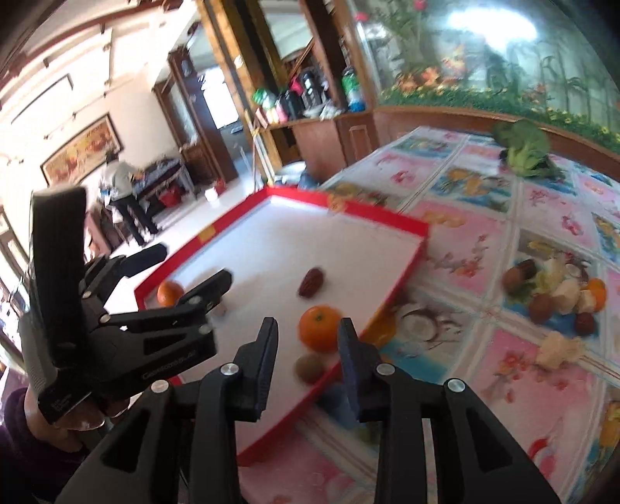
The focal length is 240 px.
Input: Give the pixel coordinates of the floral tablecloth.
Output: (x=484, y=248)
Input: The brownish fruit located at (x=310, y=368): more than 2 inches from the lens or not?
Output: yes
